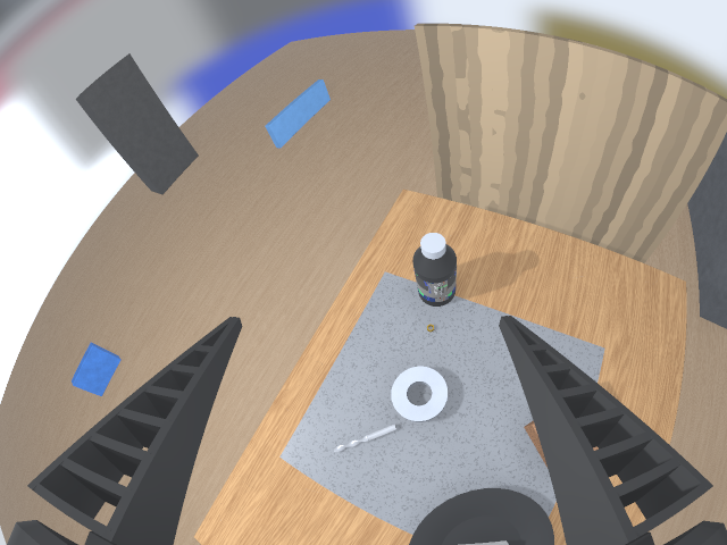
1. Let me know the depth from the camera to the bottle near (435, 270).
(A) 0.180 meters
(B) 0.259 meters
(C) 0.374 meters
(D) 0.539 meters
C
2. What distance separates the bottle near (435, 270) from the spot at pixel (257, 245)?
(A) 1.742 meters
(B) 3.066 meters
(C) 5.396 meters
A
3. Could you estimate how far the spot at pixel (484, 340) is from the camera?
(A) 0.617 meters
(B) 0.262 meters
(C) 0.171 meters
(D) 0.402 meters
D
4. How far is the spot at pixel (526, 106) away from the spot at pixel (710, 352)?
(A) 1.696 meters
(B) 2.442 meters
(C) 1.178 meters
A
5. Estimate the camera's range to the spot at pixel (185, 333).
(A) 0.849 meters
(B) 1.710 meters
B
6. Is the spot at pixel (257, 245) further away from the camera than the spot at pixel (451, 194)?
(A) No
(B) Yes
B
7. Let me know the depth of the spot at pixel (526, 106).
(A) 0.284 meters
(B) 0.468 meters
B
